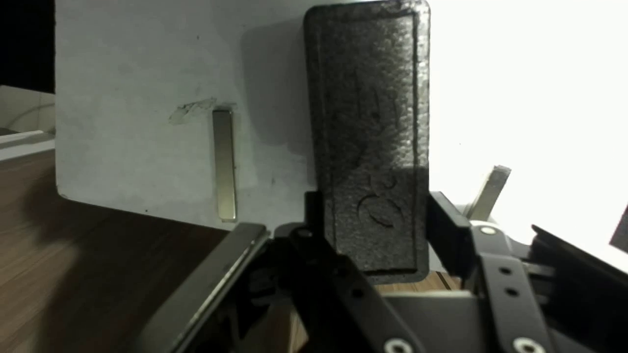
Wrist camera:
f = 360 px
Input: Compute the depth difference, the point at (89, 70) minus the point at (179, 300). [inches] Roughly is fine. Leave out the unit.
Output: 4
Input: How far is the point at (140, 177) from the point at (18, 119) (inches)? Roughly is fine. Leave out the unit.
Output: 47
Input: Measure the point at (604, 195) to the point at (59, 17), straight line. [inches] Roughly is fine. Leave out the unit.
Output: 11
Input: Compared with the point at (445, 329), is the point at (604, 195) closer to the camera? (yes/no)
Output: no
Input: Distance of the point at (18, 119) from the lens (inches)? Roughly is fine. Leave out the unit.
Output: 43
